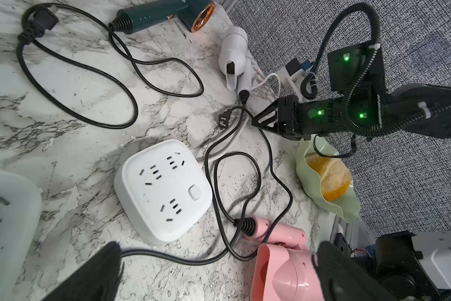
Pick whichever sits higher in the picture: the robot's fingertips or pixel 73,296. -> the robot's fingertips
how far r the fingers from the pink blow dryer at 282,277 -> 8.1 inches
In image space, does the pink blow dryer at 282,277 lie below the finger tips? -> yes
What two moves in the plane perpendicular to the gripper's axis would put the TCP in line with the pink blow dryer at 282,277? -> right: 3.3 inches; down: 6.6 inches
